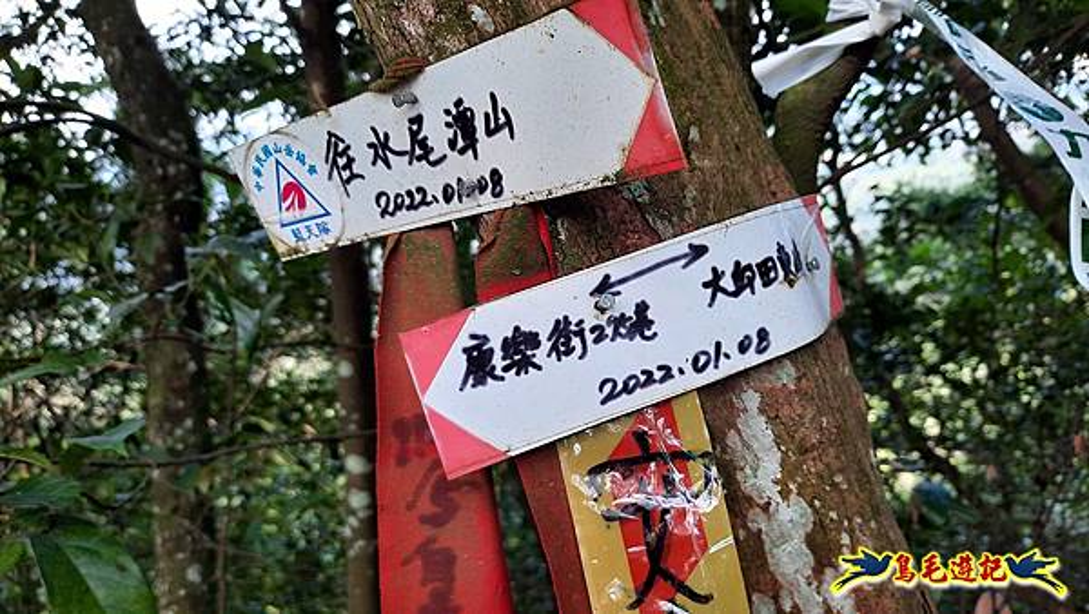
The vector from the red and white trail marker at x=623, y=333 to the spot at x=496, y=149 has a length of 0.138 m.
The distance between the lens and the red and white trail marker at x=623, y=333 is 0.924 m.
The spot at x=503, y=253 appears at a camera distance of 0.958 m.
From the lens, the spot at x=588, y=453 is about 0.926 m away.
